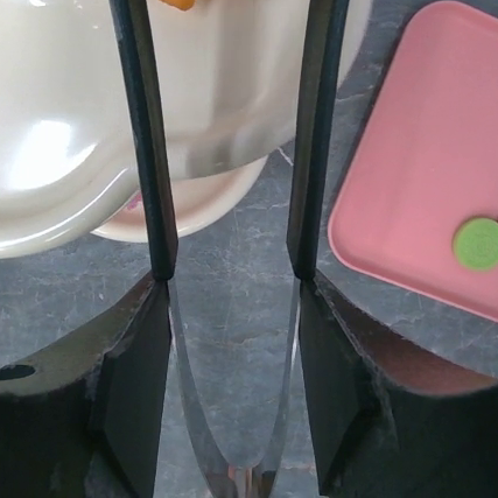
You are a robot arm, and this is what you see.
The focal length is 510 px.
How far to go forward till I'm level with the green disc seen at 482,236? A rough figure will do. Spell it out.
Seventeen centimetres.
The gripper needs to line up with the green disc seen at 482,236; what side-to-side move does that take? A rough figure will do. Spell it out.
Right by twenty centimetres.
